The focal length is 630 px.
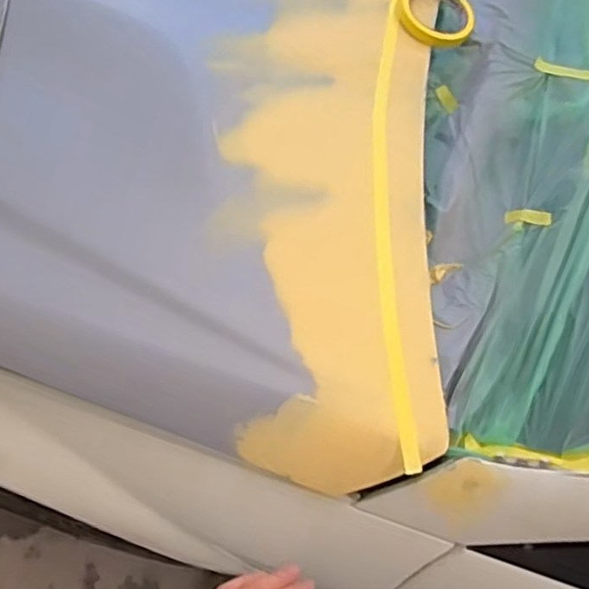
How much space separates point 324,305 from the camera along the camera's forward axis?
0.618 m

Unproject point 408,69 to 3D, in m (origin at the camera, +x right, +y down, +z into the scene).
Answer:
(0.136, -0.265, 0.751)

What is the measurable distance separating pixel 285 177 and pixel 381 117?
0.447 feet

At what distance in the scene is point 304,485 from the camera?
24.47 inches

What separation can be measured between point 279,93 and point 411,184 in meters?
0.183

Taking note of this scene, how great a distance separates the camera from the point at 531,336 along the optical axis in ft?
1.976

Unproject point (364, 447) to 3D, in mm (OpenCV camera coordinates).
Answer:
(66, 142, 584)

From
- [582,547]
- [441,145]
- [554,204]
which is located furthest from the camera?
[441,145]

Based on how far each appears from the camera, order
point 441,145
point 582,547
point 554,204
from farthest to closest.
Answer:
point 441,145 → point 554,204 → point 582,547

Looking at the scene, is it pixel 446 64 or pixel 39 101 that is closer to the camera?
pixel 39 101

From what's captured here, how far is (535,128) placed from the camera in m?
0.710

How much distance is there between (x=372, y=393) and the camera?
0.586 m

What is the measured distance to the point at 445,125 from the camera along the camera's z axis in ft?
2.463

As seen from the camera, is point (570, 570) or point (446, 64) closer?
point (570, 570)

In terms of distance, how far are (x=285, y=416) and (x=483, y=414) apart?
18.8 cm

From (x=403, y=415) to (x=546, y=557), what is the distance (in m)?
0.186

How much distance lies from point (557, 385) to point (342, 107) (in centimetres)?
37.5

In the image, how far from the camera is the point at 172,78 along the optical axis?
701 millimetres

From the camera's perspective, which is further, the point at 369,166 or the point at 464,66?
the point at 464,66

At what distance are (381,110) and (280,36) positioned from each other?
15.6 cm

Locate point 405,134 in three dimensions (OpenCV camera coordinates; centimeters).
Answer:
(12.4, -17.9, 70.9)

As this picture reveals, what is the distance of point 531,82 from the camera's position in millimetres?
732

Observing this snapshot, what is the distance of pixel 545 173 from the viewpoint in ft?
2.199
